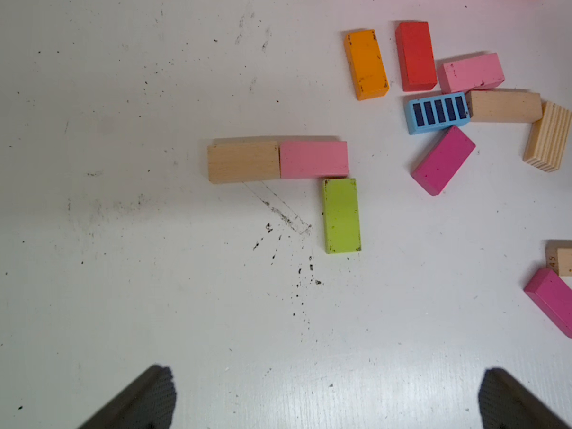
1. Tell me the actual length of the light pink block at pixel (313, 160). (Unit: cm)
5.9
2. Estimate how far from the lens the smooth wood block at pixel (243, 161) is. (Unit: cm)
26.6
3. For my lab report, what is the width of the lime green block at pixel (341, 215), in cm?
3.1
